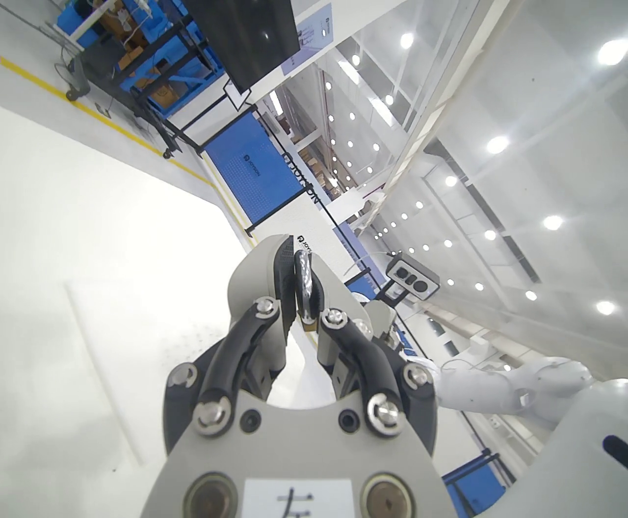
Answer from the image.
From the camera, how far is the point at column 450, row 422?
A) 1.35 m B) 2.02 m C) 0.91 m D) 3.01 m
D
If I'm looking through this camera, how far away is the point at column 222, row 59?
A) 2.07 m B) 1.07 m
A
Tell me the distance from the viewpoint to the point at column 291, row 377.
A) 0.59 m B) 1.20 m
A
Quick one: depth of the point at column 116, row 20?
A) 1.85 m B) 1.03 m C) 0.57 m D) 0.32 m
A
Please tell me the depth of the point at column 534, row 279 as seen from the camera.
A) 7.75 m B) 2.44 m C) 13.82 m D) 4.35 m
D
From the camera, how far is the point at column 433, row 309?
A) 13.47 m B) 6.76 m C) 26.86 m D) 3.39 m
B
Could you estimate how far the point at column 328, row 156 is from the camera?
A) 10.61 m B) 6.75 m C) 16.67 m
B
